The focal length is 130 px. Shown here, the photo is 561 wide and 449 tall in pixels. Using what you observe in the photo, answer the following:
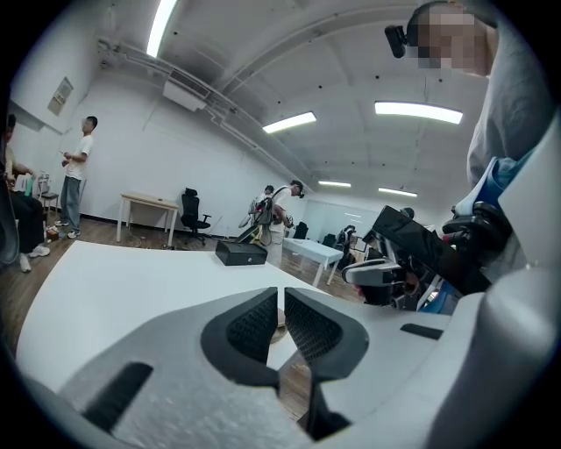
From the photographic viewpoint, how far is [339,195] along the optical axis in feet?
16.922

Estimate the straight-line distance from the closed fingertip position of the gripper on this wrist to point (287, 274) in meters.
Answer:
0.598

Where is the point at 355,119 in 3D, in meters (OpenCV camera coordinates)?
(1.663, -2.329, 2.283)

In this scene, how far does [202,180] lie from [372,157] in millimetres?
4758

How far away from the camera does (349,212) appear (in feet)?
15.810

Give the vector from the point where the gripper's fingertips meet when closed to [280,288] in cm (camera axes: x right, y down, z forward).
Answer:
(-1.2, 21.3, 40.4)

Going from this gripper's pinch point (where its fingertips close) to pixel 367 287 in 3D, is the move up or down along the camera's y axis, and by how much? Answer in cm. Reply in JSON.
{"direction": "down", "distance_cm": 6.3}

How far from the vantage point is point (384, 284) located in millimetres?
166

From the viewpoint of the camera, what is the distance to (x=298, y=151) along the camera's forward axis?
167.76 inches

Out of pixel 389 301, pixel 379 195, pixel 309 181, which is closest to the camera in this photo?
pixel 389 301

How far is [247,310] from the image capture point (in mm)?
69

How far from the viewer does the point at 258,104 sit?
2571mm

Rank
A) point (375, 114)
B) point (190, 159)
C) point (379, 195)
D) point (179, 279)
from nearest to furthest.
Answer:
point (179, 279), point (375, 114), point (190, 159), point (379, 195)

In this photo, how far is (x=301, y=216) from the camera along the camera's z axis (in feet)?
19.314

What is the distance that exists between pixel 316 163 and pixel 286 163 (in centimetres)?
124.9

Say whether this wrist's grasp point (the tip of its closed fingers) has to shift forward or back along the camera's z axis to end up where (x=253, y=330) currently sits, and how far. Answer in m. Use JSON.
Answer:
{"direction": "back", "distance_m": 0.038}

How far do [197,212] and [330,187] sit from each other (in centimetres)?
504.0

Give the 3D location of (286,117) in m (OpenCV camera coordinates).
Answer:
(0.130, -2.718, 2.842)

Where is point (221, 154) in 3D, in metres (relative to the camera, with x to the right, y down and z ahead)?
(-1.568, -1.809, 3.079)

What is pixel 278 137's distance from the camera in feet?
12.487

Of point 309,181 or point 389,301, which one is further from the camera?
point 309,181

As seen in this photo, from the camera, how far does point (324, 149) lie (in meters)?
3.746

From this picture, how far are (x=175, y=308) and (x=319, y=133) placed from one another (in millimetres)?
4167

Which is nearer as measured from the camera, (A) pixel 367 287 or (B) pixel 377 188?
(A) pixel 367 287

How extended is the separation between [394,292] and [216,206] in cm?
373.9

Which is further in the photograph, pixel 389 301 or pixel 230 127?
pixel 230 127

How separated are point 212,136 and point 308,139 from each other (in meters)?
2.692
